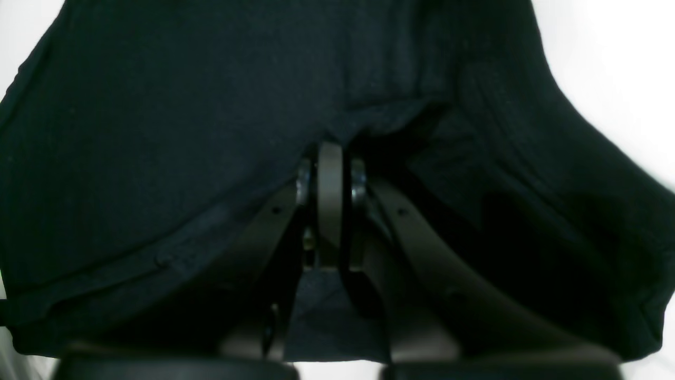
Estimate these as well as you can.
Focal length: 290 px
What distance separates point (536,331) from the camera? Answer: About 0.050 m.
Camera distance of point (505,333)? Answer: About 0.049 m.
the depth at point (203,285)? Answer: About 0.060 m.
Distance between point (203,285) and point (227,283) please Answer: About 0.005 m.
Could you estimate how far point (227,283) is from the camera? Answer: About 0.060 m.
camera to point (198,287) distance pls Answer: About 0.059 m.
